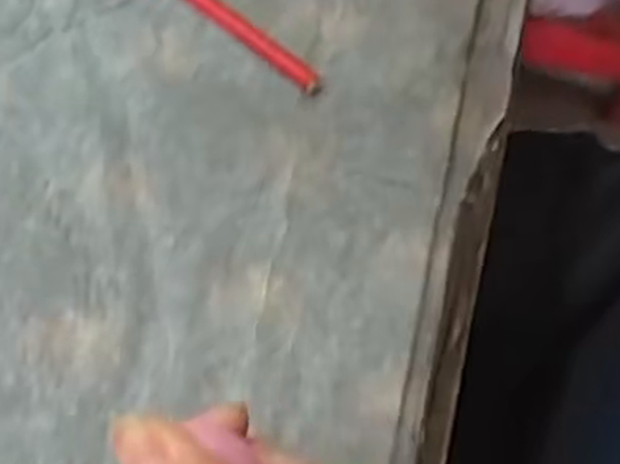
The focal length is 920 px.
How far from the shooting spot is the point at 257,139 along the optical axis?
302 mm

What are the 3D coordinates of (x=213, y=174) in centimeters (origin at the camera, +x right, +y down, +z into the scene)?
(-3.1, -1.9, 29.7)

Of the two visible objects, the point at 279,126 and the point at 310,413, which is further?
the point at 279,126

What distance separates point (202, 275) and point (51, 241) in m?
0.049

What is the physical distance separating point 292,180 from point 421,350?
0.067 metres

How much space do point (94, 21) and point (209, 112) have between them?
0.053m

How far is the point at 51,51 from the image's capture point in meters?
0.308

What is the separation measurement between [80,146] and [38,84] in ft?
0.090

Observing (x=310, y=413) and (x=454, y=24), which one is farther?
(x=454, y=24)

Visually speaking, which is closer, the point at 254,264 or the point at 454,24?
the point at 254,264

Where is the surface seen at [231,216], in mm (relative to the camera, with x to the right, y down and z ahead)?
(-25, -5, 293)

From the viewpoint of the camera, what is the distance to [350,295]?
288 millimetres

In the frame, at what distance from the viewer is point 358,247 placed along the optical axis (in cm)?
29.2

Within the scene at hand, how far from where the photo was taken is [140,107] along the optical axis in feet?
0.993

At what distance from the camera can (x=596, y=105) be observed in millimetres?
1215

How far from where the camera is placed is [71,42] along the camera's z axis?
310 mm

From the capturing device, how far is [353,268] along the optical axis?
290 millimetres

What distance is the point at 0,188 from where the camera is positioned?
11.41 inches

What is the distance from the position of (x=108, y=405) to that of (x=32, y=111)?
103 mm

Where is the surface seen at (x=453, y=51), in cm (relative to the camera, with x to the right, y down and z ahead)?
(4.7, -6.0, 31.8)

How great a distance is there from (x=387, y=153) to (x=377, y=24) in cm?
4.7
